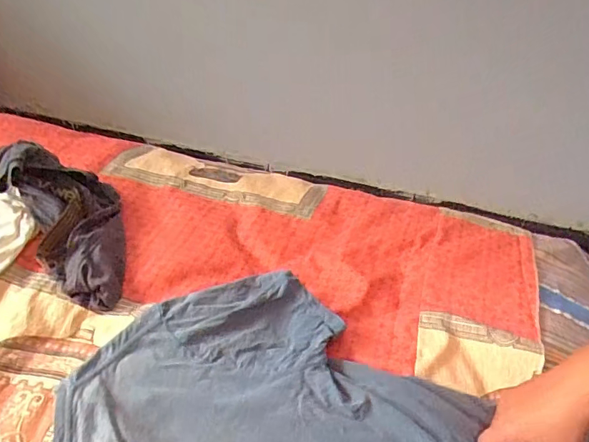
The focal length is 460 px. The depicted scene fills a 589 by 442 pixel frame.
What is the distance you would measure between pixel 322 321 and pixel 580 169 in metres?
1.196

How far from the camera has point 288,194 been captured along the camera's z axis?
816 mm

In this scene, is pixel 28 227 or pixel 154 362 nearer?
pixel 154 362

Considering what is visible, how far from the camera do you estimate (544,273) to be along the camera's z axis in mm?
714

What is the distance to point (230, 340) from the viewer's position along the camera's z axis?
56.3 centimetres

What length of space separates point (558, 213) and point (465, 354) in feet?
3.796

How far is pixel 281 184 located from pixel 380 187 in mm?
821

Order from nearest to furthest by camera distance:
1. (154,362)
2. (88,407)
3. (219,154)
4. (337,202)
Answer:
(88,407), (154,362), (337,202), (219,154)

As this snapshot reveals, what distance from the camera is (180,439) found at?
47.6 cm

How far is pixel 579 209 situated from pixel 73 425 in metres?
1.573

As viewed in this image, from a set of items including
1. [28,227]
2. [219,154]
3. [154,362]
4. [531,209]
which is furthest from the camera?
[219,154]

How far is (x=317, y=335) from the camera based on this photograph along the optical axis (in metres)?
0.572

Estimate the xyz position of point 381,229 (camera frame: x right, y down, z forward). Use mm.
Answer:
(144, 15, 754)

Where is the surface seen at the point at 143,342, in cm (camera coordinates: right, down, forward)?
(-17.8, 14.3, 55.2)

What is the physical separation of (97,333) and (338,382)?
0.998 feet

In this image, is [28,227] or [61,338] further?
[28,227]

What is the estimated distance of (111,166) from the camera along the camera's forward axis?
854 millimetres

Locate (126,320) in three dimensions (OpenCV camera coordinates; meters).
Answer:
(-0.212, 0.126, 0.594)

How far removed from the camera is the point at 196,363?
54.0 cm

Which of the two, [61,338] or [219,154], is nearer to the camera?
[61,338]

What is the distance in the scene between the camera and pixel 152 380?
51.9cm

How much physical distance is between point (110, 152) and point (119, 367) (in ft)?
1.695

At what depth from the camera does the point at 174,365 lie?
0.537 metres
